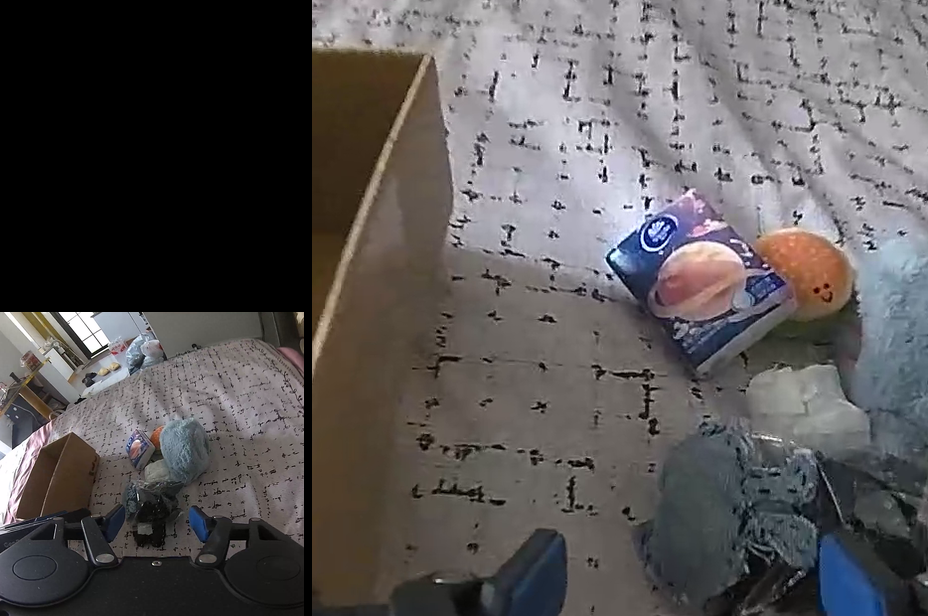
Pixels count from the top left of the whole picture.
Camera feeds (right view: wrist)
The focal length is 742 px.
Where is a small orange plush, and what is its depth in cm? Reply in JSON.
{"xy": [812, 277], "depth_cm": 32.2}
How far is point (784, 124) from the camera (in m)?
0.427
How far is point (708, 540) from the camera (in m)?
0.234
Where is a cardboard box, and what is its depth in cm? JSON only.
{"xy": [350, 341], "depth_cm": 17.6}
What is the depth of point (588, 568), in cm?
24.7
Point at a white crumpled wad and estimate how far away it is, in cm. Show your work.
Pixel: (807, 401)
Edge pixels: (748, 418), (858, 408)
Span in the image = sqrt((858 - 748)**2 + (418 - 408)**2) = 110 px
Actual span ~ 4.2 cm
Distance = focal length * actual span / span in the image = 742 * 4.2 / 110 = 28.3 cm
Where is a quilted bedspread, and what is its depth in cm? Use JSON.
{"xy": [807, 104], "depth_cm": 44.2}
